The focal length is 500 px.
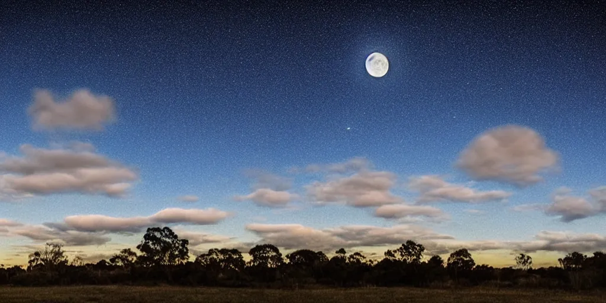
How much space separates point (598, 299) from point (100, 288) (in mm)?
53904

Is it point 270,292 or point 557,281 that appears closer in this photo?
point 270,292

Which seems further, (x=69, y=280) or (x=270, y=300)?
(x=69, y=280)

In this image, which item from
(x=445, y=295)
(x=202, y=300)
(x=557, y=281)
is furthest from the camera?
(x=557, y=281)

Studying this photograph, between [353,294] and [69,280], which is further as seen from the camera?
[69,280]

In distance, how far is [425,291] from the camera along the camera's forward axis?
2245 inches

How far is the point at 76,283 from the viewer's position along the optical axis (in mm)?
78750

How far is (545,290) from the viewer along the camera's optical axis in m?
58.2

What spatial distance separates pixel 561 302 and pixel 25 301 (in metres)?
44.1

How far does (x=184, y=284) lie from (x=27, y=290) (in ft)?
83.0

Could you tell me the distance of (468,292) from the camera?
175 ft

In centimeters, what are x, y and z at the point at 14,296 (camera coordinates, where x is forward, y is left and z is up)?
(4672, 2690, -1355)

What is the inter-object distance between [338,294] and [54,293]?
96.4ft

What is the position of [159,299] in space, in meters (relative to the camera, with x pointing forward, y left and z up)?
(43.84, 12.56, -12.97)

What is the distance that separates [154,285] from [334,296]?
38.0 m

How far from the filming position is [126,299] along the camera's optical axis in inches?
1720

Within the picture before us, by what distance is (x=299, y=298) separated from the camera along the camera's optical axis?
4447 cm

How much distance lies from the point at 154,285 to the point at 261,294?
100 feet

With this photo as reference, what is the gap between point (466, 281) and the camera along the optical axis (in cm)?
7944

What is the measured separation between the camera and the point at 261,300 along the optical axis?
1686 inches

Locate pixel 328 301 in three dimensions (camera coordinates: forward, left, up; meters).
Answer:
(41.34, -2.08, -12.38)

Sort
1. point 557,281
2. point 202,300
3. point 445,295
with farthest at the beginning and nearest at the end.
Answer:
1. point 557,281
2. point 445,295
3. point 202,300

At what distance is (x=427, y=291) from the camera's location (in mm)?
57062
